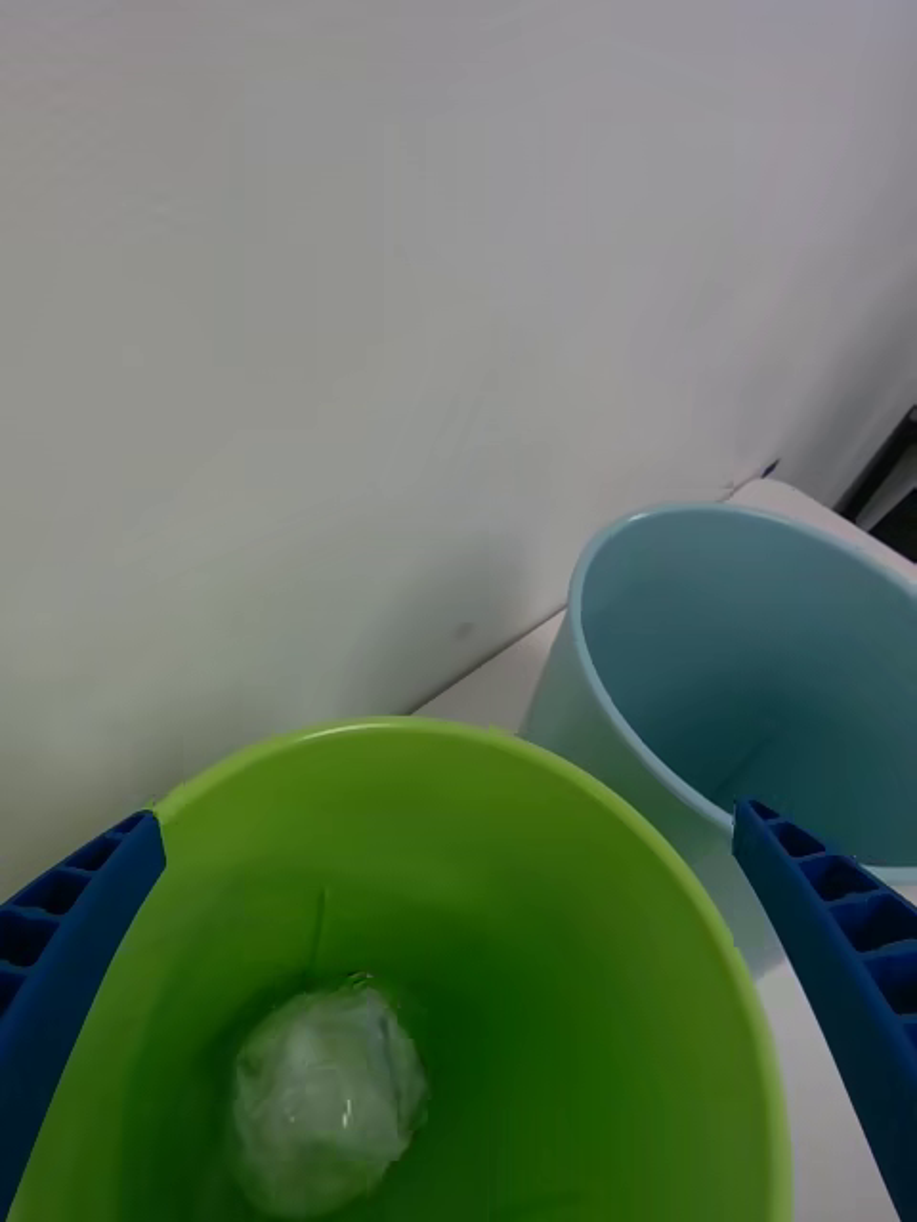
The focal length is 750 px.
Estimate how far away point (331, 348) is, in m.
0.261
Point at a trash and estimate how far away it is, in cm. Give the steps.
Location: (327, 1100)
Edges: (234, 1129), (423, 1070)
Size in the image = √((423 - 234)² + (1129 - 1070)²) = 198 px
Actual size ≈ 7.6 cm
Depth = focal length · actual size / size in the image = 750 · 7.6 / 198 = 28.8 cm
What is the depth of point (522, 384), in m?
0.359
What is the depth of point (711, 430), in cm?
58.0
